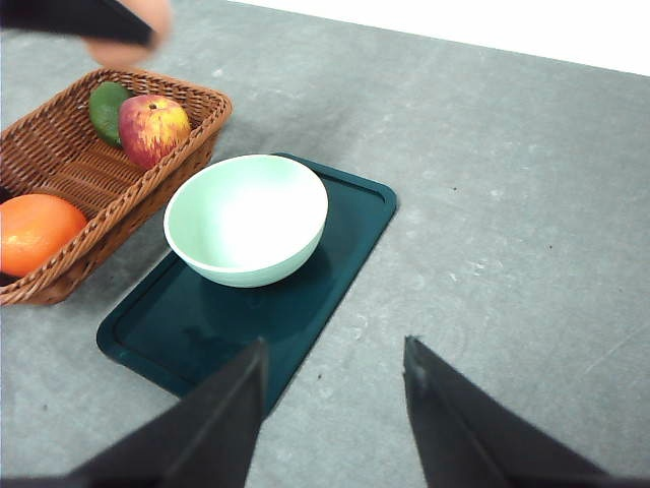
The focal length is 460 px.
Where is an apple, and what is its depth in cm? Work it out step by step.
Position in the image: (152, 121)
Edges: (123, 147), (176, 102)
Size in pixels = sqrt((176 - 123)^2 + (147 - 102)^2) = 70 px
Real size ≈ 6.8 cm
Depth = focal length * real size / size in pixels = 460 * 6.8 / 70 = 44.7 cm
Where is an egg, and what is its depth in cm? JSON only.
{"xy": [109, 53], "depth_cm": 22.1}
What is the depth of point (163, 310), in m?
0.386
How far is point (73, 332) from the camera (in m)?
0.380
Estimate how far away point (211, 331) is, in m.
0.370
